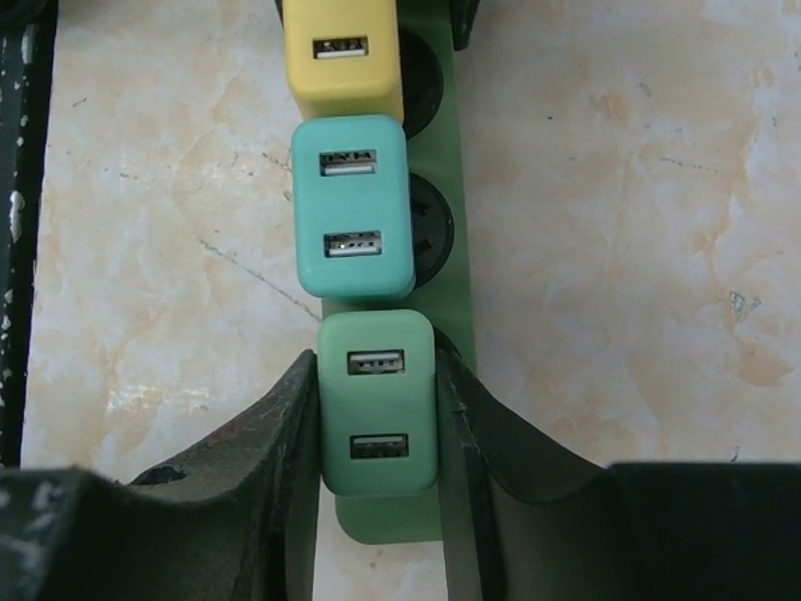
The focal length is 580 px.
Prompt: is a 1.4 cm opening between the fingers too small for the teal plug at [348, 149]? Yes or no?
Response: yes

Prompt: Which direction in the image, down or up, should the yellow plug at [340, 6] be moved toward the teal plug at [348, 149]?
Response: down

